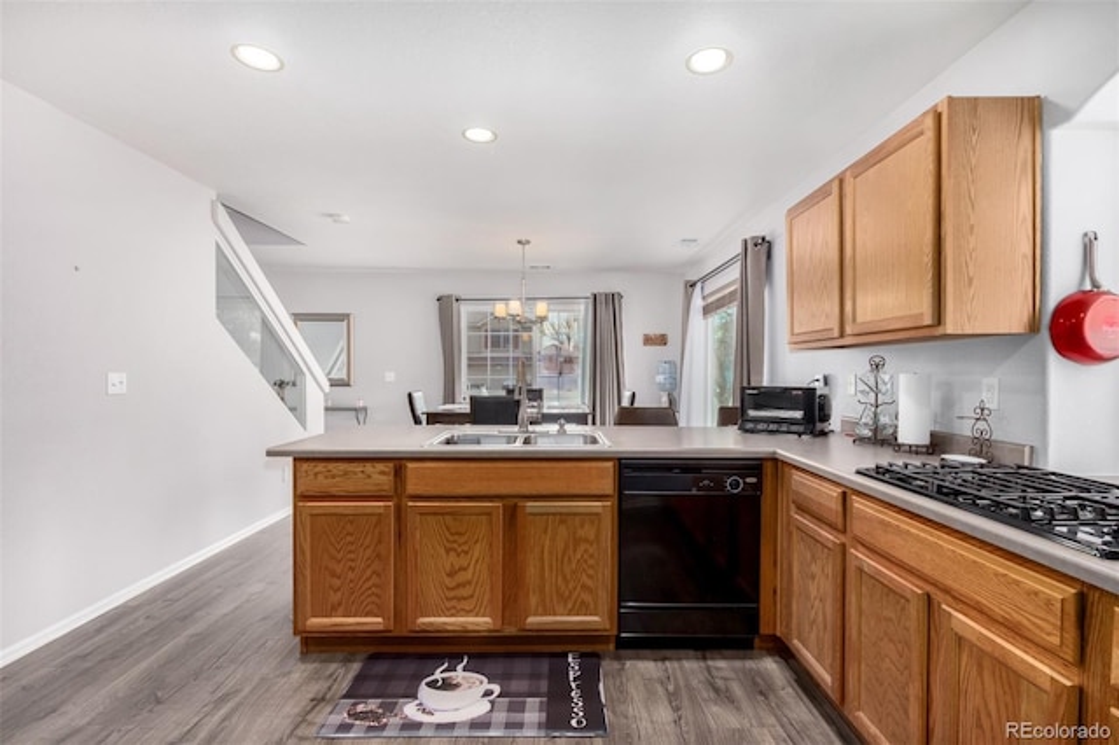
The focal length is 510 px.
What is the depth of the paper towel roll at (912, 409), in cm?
195.5
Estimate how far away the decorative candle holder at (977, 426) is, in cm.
181.6
